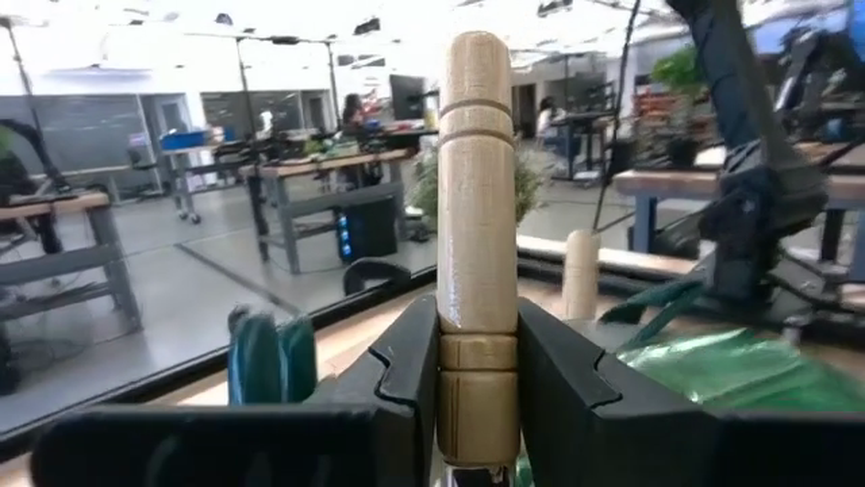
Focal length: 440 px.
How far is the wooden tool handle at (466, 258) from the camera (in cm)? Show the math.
Real size ~ 1.6 cm
Opposite edges: (438, 258), (516, 258)
Size in pixels = 516 - 438 = 78 px
Distance = focal length * real size / size in pixels = 440 * 1.6 / 78 = 9.0 cm
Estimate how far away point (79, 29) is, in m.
3.753
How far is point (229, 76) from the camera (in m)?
4.204
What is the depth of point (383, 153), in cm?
358.6
